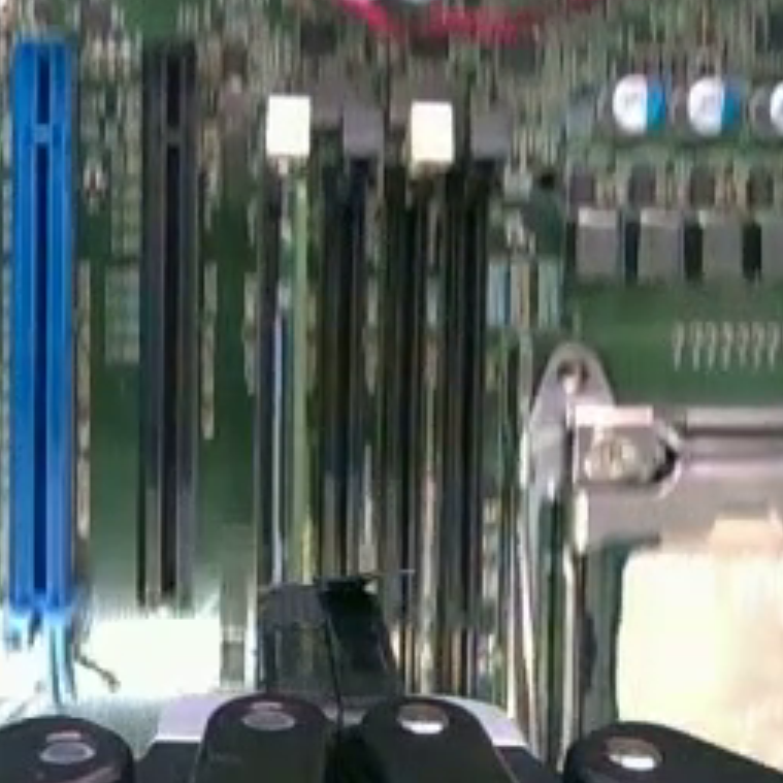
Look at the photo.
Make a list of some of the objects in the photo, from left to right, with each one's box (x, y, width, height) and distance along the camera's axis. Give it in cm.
- blue expansion slot: [6, 37, 71, 662], 19.6 cm
- black memory slot: [139, 43, 62, 564], 19.9 cm
- black memory slot: [254, 173, 37, 415], 20.3 cm
- white plastic connector: [263, 93, 50, 71], 18.5 cm
- black memory slot: [313, 158, 58, 418], 20.1 cm
- black memory slot: [374, 167, 59, 471], 20.3 cm
- white plastic connector: [405, 102, 53, 74], 18.5 cm
- black memory slot: [433, 167, 59, 526], 20.4 cm

